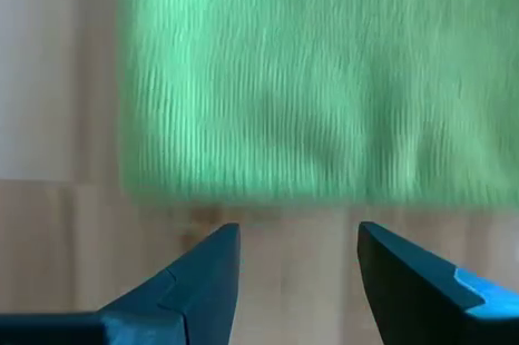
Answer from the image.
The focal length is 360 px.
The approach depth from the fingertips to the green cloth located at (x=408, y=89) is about 2.9 cm.
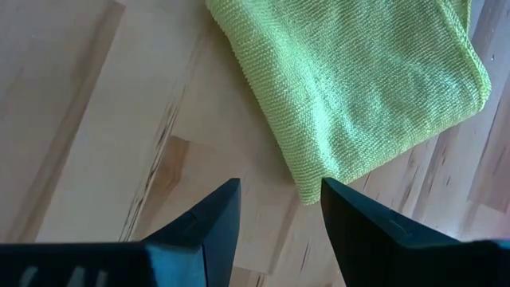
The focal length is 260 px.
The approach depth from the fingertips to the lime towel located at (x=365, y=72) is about 7.7 cm.
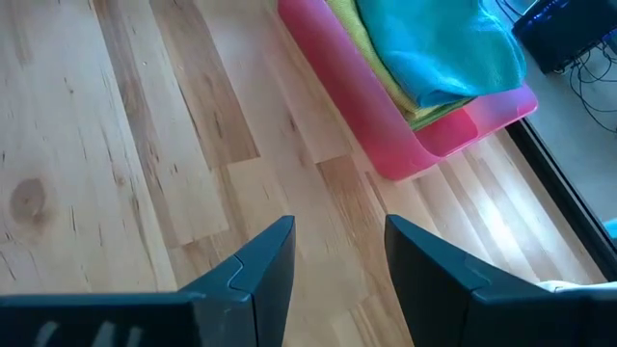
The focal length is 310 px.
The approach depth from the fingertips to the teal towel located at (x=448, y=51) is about 23.3 cm.
